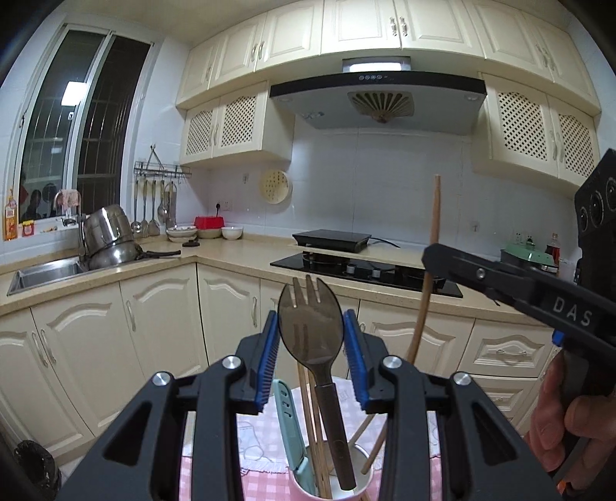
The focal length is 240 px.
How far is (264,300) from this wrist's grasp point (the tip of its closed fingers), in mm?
843

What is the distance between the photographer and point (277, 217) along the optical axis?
59.67 inches

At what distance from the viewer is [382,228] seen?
4.107 ft

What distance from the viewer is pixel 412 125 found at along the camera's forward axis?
1049 mm

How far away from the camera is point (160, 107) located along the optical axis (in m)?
1.137

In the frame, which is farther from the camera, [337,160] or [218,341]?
[337,160]

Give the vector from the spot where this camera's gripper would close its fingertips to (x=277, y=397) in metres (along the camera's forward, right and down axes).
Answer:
(0.044, -0.028, 0.082)

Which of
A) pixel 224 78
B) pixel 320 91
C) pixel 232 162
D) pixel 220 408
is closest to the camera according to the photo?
pixel 220 408

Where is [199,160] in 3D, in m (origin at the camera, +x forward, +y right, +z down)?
(1.334, -0.723, -0.639)

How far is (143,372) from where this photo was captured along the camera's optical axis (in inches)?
31.58

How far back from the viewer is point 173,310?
0.978 meters

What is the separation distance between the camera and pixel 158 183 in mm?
1298

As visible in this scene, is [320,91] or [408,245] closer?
[320,91]

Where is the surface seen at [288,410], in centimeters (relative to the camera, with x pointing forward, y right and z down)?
(17.6, -1.9, 13.3)

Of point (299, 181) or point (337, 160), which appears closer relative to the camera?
point (337, 160)

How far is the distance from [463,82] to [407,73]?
0.213m

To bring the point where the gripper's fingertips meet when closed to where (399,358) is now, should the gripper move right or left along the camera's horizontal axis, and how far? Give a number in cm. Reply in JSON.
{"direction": "right", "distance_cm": 3.3}

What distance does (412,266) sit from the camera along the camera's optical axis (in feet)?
2.644

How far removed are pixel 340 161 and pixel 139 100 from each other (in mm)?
1422

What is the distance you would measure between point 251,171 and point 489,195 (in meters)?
1.501

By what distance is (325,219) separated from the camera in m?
1.380

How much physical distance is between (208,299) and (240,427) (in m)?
0.899

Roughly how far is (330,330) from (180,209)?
1751 millimetres

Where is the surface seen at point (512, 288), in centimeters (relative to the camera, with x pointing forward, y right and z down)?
(8.0, 9.5, 1.4)

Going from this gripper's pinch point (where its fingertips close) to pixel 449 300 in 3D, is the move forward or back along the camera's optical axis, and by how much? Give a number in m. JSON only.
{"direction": "forward", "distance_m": 0.537}

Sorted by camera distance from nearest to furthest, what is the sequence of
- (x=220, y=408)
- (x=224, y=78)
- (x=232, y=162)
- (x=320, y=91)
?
(x=220, y=408) → (x=320, y=91) → (x=224, y=78) → (x=232, y=162)

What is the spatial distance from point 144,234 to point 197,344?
787 millimetres
